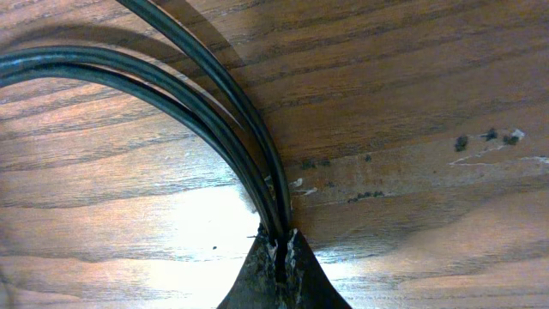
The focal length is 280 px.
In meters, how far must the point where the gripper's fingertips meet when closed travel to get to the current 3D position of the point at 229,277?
0.024

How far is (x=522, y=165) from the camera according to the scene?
0.077 m

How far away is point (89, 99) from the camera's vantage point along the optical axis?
0.089m

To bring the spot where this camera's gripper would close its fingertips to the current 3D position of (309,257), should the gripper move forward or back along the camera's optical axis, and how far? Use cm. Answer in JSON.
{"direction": "back", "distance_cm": 2.1}

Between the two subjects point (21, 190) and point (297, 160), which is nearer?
point (297, 160)

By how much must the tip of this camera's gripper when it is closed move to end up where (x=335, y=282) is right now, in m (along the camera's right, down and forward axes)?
(0.023, 0.012, 0.006)

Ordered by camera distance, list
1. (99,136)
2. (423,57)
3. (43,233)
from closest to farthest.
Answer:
(423,57) < (99,136) < (43,233)

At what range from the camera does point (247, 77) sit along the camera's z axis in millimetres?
79

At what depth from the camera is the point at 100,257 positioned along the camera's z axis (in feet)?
0.373

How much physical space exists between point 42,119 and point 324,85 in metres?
0.095

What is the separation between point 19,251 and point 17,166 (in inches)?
1.70

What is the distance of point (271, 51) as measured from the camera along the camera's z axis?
0.076m

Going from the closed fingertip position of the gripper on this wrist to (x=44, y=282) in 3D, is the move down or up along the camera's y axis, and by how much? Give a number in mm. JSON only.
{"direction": "down", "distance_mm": 24}

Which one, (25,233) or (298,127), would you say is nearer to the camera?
(298,127)

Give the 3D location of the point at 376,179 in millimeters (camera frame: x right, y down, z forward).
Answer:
(32, 8, 84)

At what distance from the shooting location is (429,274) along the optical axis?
93 mm

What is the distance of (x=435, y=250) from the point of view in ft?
0.295

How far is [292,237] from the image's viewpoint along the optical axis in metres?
0.085

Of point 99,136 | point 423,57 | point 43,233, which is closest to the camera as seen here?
point 423,57

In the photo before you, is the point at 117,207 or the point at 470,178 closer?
the point at 470,178

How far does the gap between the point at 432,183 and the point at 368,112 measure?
2.9cm

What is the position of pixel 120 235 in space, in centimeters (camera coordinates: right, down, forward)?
(-5.9, 3.2, 10.8)

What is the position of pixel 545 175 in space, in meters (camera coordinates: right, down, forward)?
(0.076, 0.006, 0.077)

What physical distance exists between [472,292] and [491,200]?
0.035m

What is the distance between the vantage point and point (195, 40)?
0.076 meters

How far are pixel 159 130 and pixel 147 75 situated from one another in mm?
18
